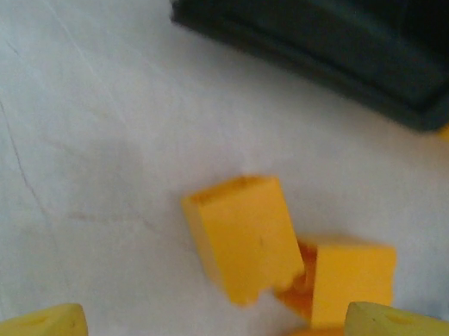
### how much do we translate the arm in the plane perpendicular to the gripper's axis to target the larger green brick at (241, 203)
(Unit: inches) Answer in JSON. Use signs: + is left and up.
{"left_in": null, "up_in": null}

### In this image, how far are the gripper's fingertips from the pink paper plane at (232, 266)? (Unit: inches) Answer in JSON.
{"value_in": null}

